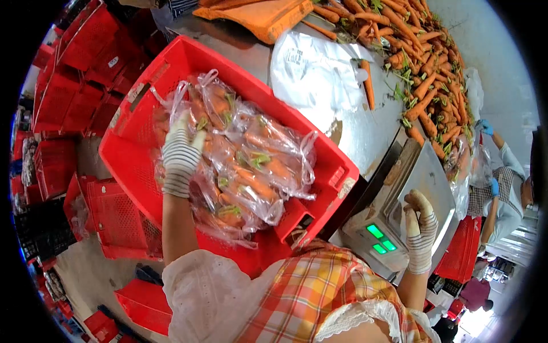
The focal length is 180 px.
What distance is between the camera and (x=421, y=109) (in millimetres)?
402

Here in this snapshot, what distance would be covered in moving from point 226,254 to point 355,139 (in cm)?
48.4

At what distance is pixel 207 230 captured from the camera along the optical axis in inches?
17.92

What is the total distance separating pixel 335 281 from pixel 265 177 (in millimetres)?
314

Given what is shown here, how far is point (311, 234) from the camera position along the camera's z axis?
38.9 centimetres

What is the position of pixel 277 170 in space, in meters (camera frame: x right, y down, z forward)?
(-0.002, 0.000, 0.435)

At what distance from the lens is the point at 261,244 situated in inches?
20.12

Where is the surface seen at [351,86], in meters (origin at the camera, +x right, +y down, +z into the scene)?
(0.198, -0.230, 0.405)

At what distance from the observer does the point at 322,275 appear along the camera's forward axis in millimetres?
216

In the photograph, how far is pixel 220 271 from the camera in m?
0.229

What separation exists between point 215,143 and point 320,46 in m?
0.402

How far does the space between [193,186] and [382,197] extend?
19.78 inches

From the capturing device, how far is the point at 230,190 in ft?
1.344

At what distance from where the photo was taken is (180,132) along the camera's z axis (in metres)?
0.290

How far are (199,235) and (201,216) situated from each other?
0.188ft

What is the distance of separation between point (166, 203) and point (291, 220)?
0.304m

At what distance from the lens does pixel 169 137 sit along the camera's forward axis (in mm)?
304

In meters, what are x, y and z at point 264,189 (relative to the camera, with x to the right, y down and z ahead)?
(-0.035, 0.048, 0.457)
